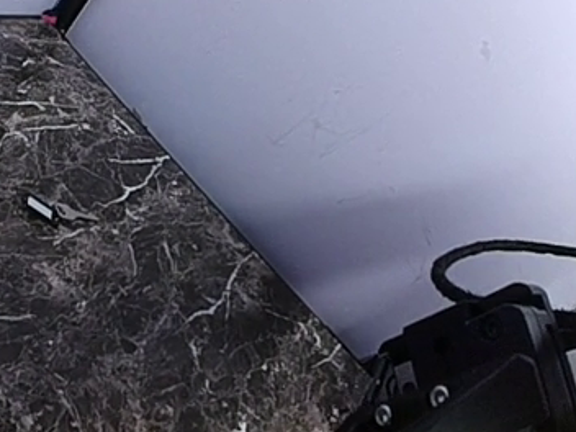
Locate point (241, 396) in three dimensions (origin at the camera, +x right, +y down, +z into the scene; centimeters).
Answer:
(-4.6, 17.9, 53.8)

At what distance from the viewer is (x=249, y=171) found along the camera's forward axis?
80.0 cm

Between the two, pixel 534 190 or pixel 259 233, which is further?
pixel 259 233

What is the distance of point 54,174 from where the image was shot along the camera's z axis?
557mm

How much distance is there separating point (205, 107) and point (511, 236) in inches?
18.18

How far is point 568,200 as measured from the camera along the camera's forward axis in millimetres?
660

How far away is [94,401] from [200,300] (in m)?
0.201

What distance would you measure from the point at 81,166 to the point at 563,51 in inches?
23.29

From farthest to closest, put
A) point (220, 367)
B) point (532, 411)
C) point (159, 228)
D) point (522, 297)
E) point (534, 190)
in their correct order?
point (534, 190)
point (159, 228)
point (220, 367)
point (522, 297)
point (532, 411)

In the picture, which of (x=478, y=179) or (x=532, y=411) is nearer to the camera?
(x=532, y=411)

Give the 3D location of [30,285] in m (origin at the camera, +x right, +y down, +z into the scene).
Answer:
(-0.220, 0.058, 0.443)

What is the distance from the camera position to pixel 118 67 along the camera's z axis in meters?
0.836

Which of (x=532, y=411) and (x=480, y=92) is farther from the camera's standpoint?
(x=480, y=92)

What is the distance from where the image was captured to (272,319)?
666mm

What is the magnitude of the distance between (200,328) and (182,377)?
74mm

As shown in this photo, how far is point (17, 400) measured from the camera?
36.4 centimetres

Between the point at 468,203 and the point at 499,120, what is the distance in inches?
4.56

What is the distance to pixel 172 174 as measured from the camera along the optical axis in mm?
725

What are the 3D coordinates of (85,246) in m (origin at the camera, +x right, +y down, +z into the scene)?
(-0.198, 0.029, 0.527)

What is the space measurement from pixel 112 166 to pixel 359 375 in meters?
0.413

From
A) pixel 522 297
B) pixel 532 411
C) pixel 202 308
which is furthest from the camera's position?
pixel 202 308

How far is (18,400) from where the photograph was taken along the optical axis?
14.35 inches

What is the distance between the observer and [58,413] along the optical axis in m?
0.383
